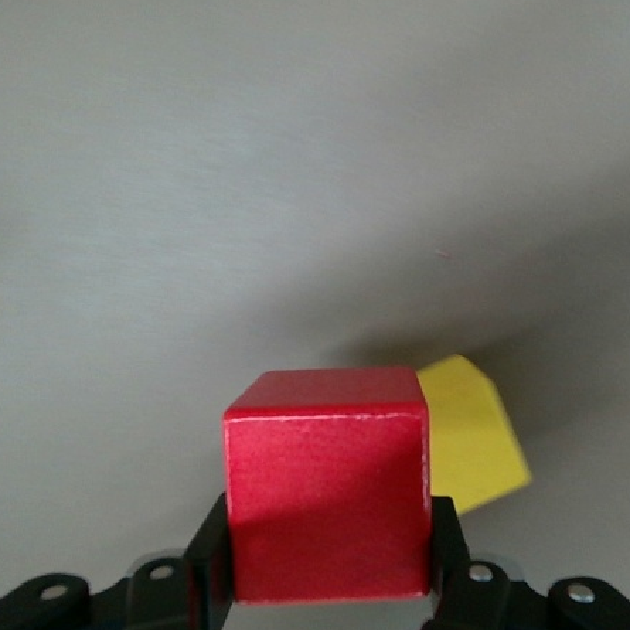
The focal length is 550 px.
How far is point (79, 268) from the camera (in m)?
0.255
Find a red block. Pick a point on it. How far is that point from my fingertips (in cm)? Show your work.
Where the fingertips would meet: at (335, 523), depth ≈ 16.4 cm
Red block: at (326, 445), depth ≈ 13.3 cm
Ahead = object depth - fingertip depth = 13.3 - 16.4 = -3.1 cm
Right of the fingertips ≈ 0.0 cm
Down from the fingertips ≈ -3.1 cm
Straight-line distance = √(ahead² + right² + down²) = √((-3.1)² + 0.0² + (-3.1)²) = 4.4 cm
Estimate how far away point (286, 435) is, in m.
0.133
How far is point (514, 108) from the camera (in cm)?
25.8
